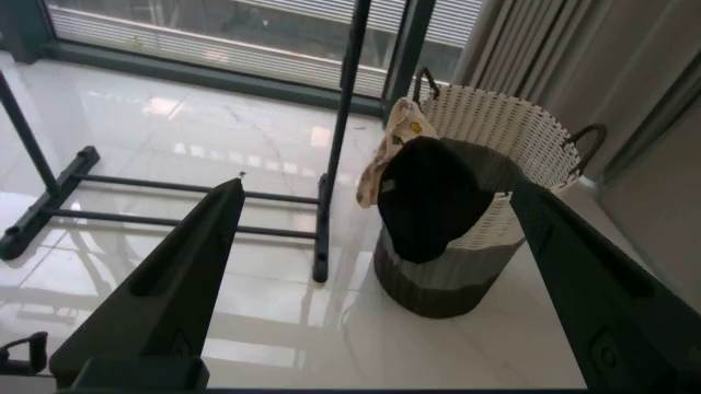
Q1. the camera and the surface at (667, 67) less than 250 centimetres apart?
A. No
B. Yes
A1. B

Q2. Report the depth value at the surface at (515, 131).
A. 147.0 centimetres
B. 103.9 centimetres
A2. B

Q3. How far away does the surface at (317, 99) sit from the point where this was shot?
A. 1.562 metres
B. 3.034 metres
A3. A

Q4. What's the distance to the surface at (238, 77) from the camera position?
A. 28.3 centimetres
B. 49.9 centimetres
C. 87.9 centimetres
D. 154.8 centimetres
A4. D

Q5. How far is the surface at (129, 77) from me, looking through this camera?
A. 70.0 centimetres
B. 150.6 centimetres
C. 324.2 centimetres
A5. B

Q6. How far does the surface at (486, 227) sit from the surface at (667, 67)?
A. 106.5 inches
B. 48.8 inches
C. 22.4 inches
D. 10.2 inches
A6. B

